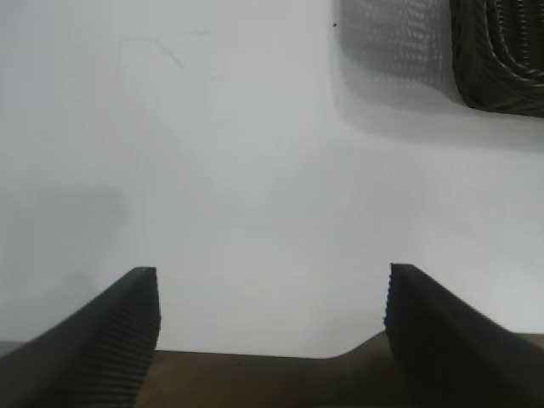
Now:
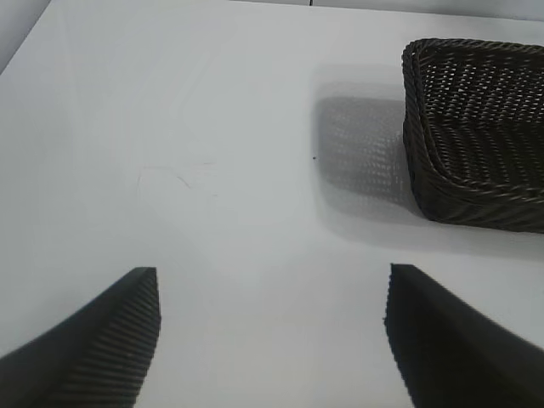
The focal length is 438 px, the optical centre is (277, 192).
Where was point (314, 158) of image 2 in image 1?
[334, 25]
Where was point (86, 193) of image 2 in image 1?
[55, 73]
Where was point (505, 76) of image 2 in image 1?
out of view
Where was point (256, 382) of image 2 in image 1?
[264, 297]
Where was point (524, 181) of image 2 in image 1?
out of view
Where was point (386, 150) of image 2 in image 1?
[426, 13]
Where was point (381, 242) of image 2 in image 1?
[409, 137]
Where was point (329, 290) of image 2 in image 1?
[346, 195]
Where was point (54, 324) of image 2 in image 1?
[40, 234]
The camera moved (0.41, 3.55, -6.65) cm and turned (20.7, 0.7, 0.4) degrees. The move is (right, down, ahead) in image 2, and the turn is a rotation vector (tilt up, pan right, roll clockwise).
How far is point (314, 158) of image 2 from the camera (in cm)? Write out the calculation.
In image 1: (334, 25)
Lens distortion: small
With the camera's turn undone = (334, 25) rotated by (-20.7, -0.7, -0.4) degrees = (324, 190)
Disparity in y = 190 - 158 = 32 px
Pixels from centre = 190 - 192 = -2 px
Depth = (focal length * move down - pixels from centre * move ahead) / disparity = (438 * 3.55 - (-2) * (-6.65)) / 32 = (1554.9 - 13.3) / 32 = 1541.6 / 32 = 48.2 cm
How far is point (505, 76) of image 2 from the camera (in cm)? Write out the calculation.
In image 1: out of view, so can't triangulate
Estimated depth ~ 47.1 cm
